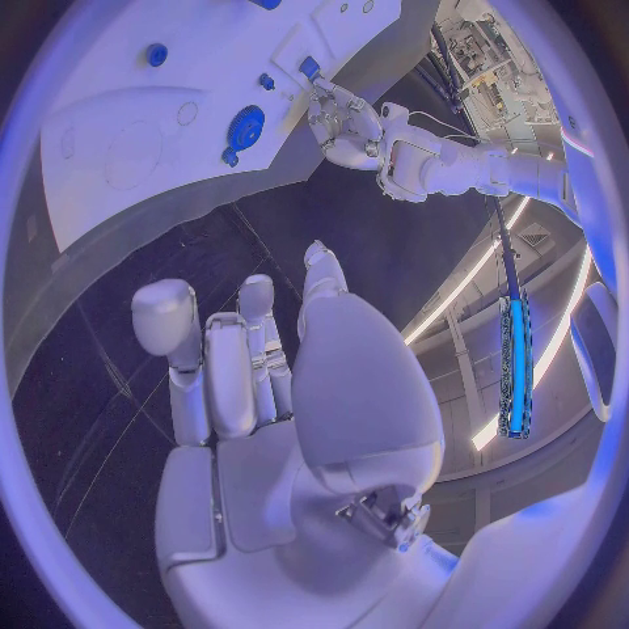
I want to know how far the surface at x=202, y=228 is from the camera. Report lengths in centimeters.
~69.7 cm.
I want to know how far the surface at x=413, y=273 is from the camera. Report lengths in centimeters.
~86.8 cm.
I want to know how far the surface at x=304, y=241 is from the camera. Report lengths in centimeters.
~87.7 cm.
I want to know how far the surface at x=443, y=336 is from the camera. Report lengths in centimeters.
~242.7 cm.
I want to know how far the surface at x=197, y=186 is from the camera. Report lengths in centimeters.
~22.3 cm.
